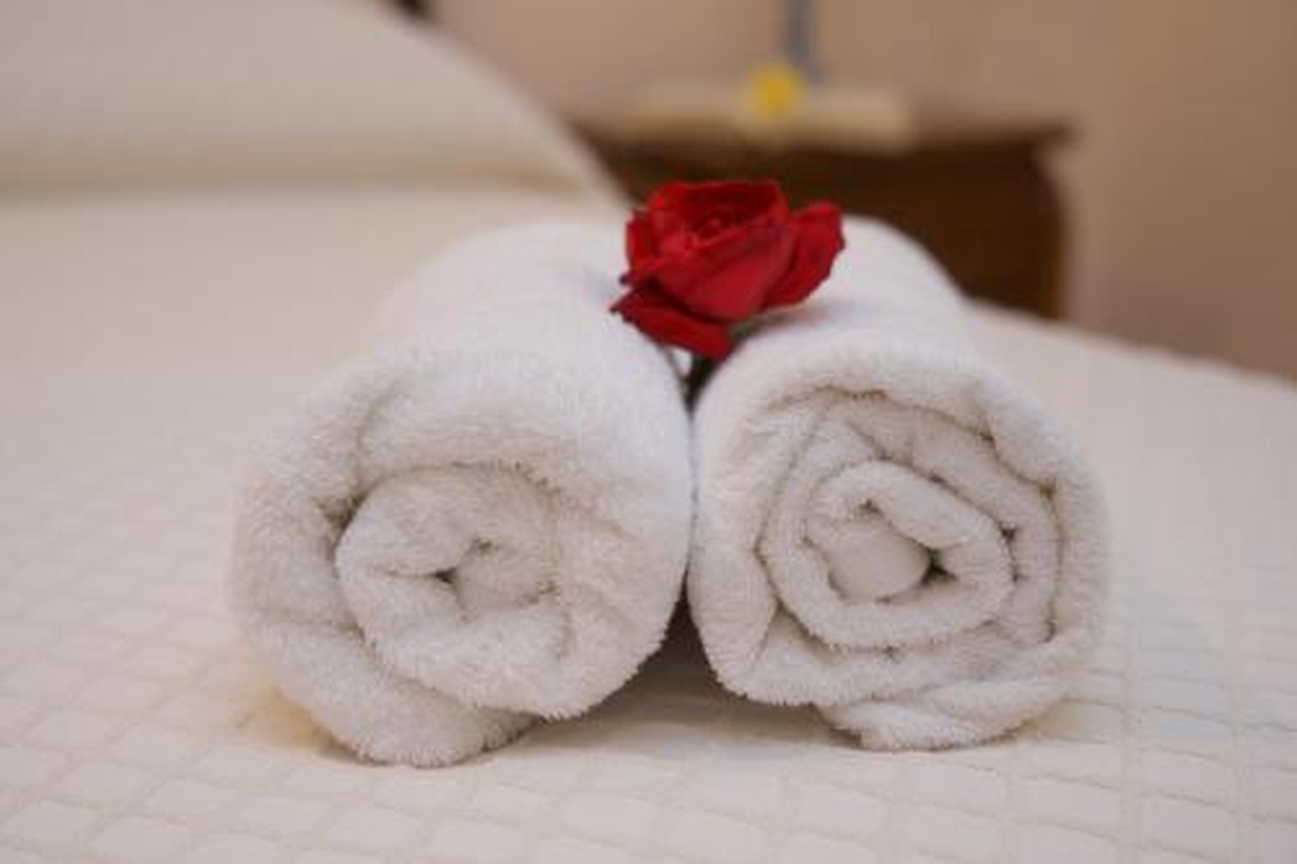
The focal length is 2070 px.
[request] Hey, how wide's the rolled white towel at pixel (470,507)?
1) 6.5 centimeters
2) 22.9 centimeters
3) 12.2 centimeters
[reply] 3) 12.2 centimeters
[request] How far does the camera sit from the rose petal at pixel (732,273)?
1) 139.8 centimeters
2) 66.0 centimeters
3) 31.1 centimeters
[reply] 2) 66.0 centimeters
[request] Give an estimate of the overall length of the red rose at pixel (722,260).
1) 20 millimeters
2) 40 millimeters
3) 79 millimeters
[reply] 3) 79 millimeters
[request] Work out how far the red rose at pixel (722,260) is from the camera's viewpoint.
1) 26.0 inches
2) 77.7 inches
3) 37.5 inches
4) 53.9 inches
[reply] 1) 26.0 inches
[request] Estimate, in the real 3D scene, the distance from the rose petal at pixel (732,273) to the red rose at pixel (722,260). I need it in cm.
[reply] 0.5 centimeters
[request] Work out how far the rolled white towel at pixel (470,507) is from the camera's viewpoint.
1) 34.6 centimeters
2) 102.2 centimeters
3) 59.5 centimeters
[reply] 3) 59.5 centimeters
